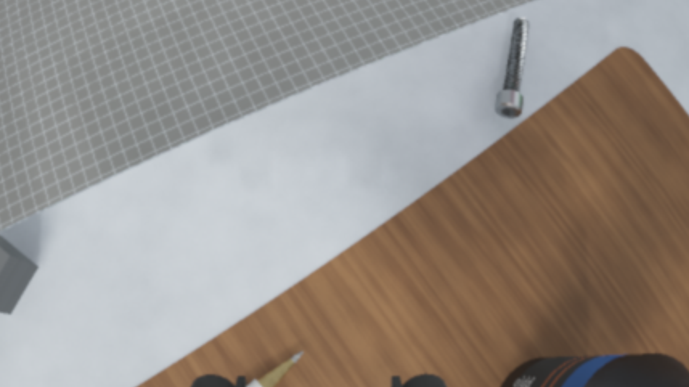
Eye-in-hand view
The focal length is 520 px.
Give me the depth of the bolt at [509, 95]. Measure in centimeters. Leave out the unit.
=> 26.2
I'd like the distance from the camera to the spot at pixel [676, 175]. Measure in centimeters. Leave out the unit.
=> 27.3
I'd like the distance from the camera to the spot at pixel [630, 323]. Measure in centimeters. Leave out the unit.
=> 24.4
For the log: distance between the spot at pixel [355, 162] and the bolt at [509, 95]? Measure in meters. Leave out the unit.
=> 0.090
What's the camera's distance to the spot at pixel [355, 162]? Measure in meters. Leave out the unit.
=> 0.260
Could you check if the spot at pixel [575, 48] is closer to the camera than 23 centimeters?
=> No
